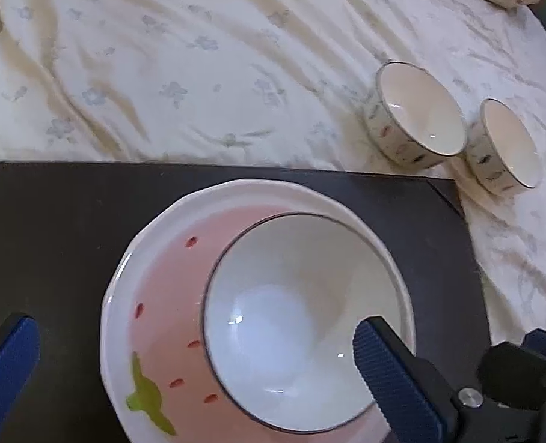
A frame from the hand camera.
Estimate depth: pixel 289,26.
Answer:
382 mm.
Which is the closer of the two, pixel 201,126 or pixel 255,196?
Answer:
Pixel 255,196.
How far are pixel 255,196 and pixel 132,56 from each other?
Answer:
191 mm.
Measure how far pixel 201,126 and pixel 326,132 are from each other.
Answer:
118 mm.
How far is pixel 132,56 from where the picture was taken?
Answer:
302 mm.
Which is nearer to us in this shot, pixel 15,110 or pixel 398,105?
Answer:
Pixel 15,110.
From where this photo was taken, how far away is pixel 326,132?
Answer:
341 mm.
